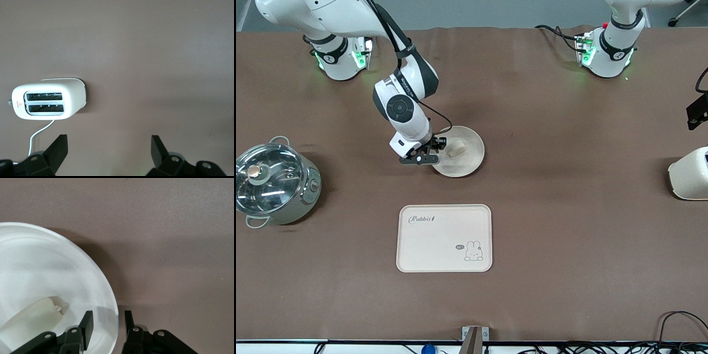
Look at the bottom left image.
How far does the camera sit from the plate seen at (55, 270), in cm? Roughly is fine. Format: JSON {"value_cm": 16}
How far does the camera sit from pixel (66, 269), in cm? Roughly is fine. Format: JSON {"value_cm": 16}
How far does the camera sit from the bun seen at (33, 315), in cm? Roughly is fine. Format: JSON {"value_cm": 15}
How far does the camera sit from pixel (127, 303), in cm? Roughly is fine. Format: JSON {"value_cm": 17}
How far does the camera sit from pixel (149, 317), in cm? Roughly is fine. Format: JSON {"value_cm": 17}
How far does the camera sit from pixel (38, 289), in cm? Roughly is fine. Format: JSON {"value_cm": 17}
